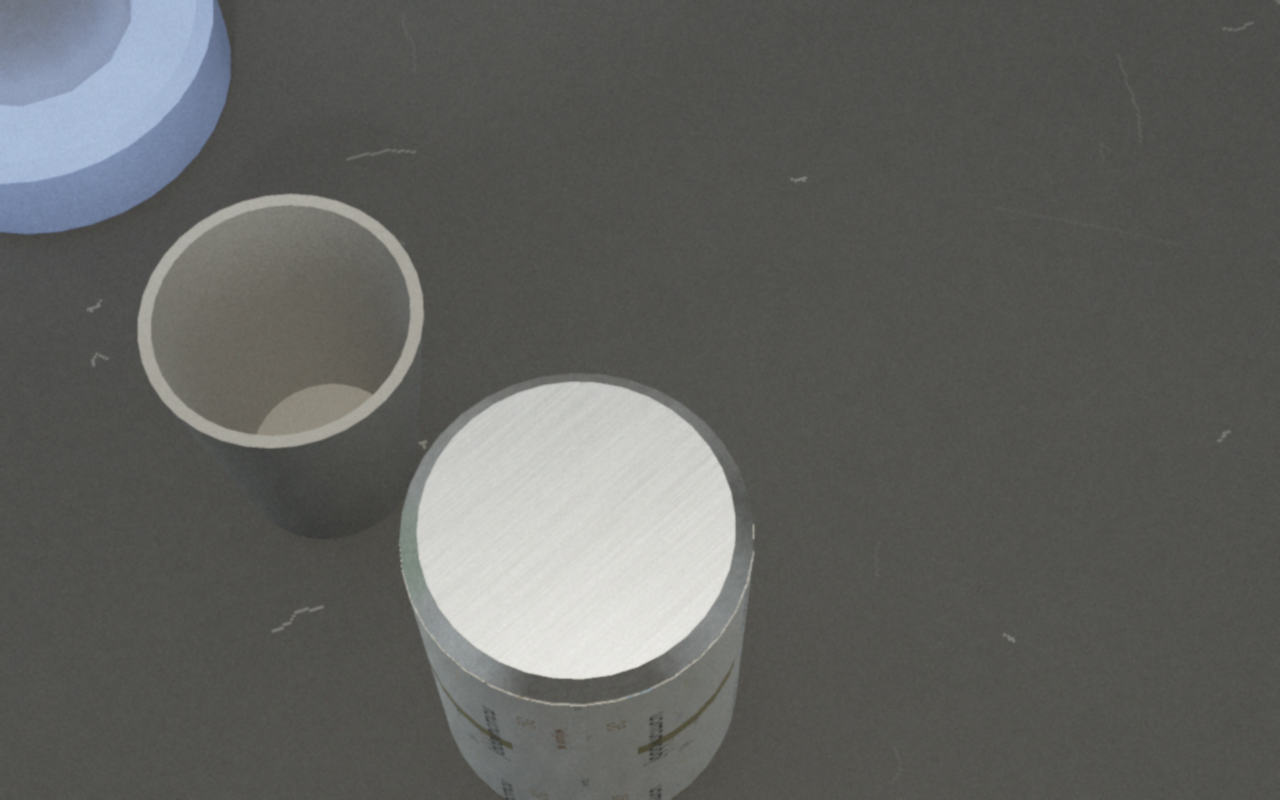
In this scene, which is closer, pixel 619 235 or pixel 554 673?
pixel 554 673

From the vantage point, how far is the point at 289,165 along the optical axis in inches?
23.53

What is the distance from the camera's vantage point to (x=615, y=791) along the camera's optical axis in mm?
485

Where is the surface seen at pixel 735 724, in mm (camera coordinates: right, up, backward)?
(24, -82, -527)

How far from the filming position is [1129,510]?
0.551 metres

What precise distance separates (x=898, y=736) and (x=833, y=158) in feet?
0.559

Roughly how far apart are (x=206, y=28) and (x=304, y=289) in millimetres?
99

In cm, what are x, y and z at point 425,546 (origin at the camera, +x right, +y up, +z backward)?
(-4.4, -3.0, -43.0)

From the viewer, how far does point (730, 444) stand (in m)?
0.560

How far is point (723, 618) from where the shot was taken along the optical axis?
0.426 metres

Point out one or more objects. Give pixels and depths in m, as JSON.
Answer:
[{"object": "cup", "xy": [293, 357], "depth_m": 0.550}]

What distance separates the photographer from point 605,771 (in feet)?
1.536

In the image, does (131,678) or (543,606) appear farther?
(131,678)

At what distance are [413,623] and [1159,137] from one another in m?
0.254

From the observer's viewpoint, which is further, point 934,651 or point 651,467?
point 934,651

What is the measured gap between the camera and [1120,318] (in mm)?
575

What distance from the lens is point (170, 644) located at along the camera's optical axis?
0.537 m

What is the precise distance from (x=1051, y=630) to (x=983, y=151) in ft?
0.474
